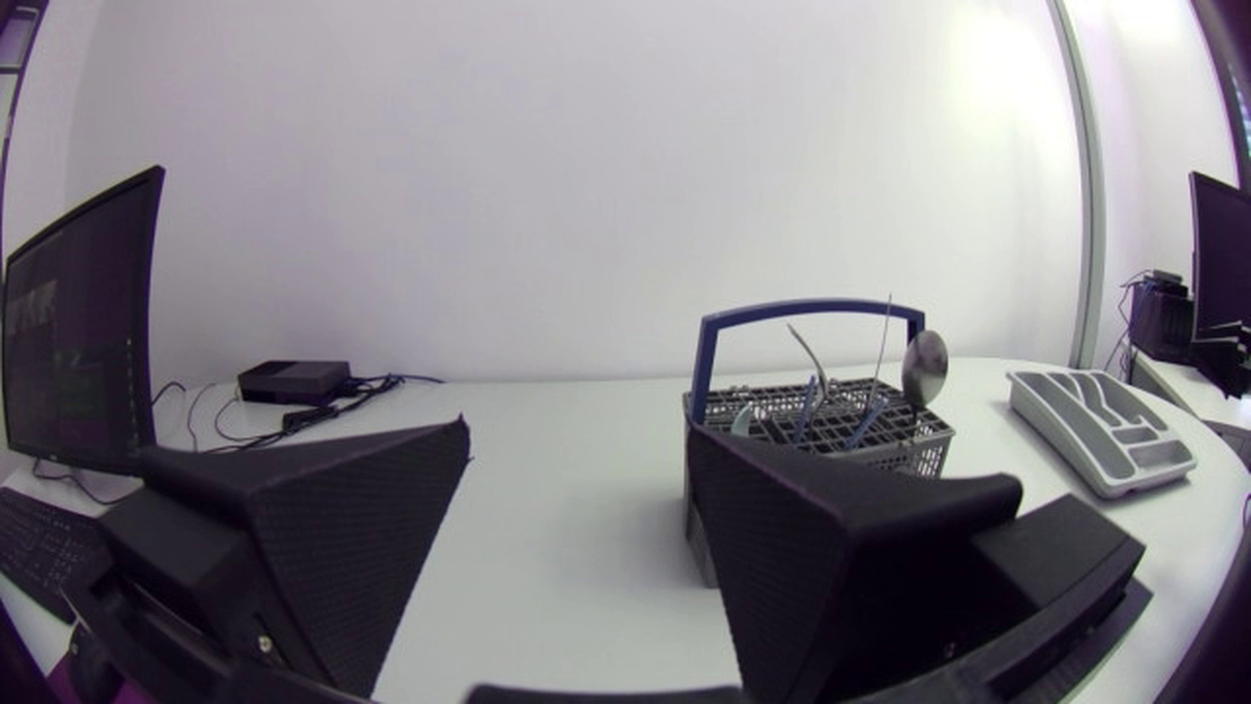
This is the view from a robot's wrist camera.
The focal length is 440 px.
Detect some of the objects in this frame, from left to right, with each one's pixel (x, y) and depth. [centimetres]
- small black box: [311, 384]; 67.2 cm
- dishwasher cutlery basket: [896, 440]; 28.2 cm

